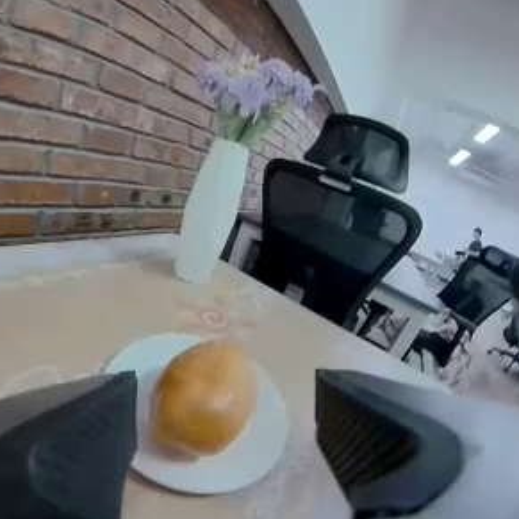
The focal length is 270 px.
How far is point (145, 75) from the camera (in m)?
0.52
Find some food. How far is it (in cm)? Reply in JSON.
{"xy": [205, 391], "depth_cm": 14.6}
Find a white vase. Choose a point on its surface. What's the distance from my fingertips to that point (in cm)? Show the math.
Where the fingertips would meet: at (247, 365), depth ≈ 11.0 cm
White vase: at (214, 200), depth ≈ 36.4 cm
Ahead = object depth - fingertip depth = 36.4 - 11.0 = 25.4 cm
Right of the fingertips ≈ -2.7 cm
Down from the fingertips ≈ -10.9 cm
Distance = √(ahead² + right² + down²) = √(25.4² + (-2.7)² + (-10.9)²) = 27.8 cm
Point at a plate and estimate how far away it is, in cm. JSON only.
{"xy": [247, 461], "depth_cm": 16.1}
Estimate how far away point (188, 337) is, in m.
0.27
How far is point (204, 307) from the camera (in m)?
0.35
